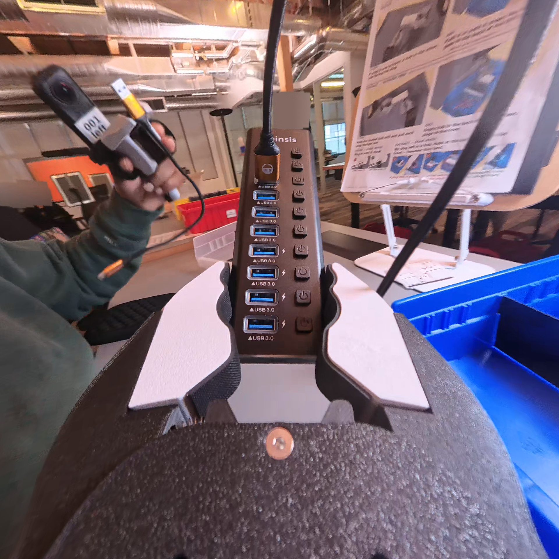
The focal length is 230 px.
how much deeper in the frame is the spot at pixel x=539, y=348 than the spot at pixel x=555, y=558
About 0.104 m.

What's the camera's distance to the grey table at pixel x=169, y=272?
The camera is 0.710 m from the grey table at pixel x=169, y=272.

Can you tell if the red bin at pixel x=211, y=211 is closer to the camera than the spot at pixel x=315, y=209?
no

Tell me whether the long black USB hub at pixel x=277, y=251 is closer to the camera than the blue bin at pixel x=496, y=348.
yes

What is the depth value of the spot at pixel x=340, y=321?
Around 0.086 m.

